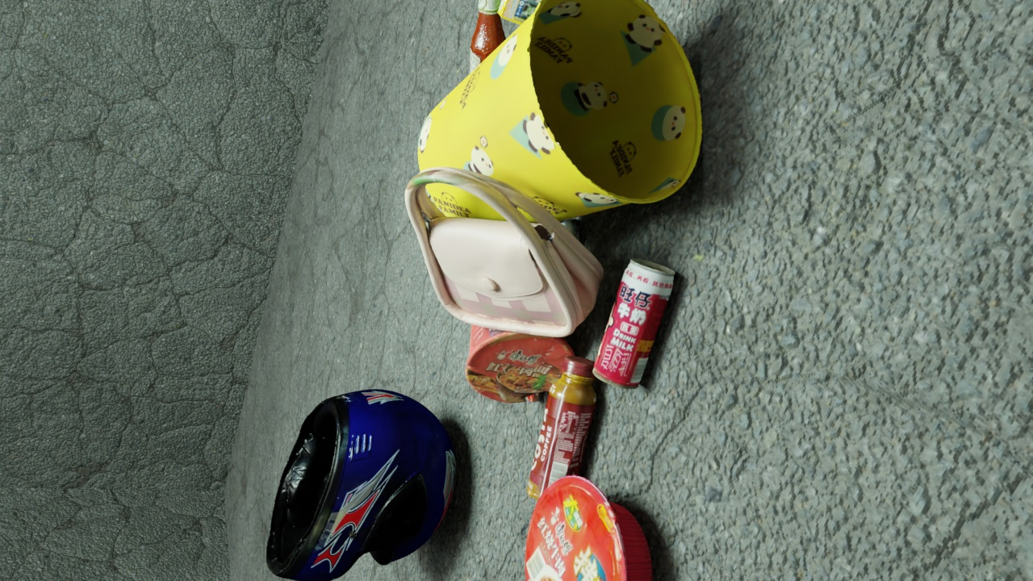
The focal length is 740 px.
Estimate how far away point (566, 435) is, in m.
0.855
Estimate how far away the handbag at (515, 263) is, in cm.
80.7
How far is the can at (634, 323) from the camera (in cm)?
79.7
